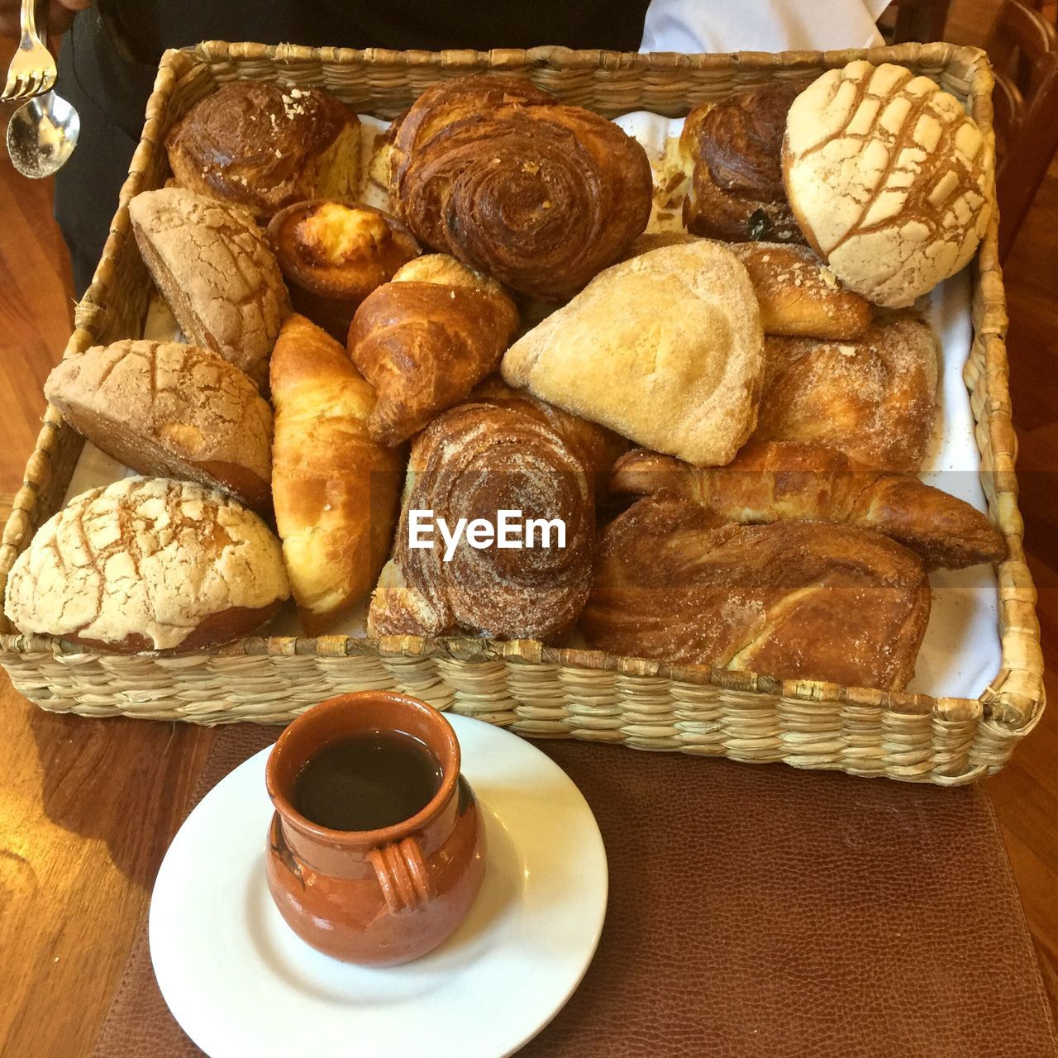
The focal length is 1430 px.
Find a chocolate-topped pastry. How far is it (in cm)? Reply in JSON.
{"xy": [518, 182], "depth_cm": 62.3}
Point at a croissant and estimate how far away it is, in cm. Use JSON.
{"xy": [820, 498], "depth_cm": 60.3}
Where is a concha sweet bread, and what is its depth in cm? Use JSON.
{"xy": [887, 178], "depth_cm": 61.9}
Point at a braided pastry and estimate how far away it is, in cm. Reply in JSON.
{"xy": [759, 596], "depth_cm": 58.1}
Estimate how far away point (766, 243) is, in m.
0.671
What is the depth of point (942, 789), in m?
0.571
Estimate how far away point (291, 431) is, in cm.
61.0
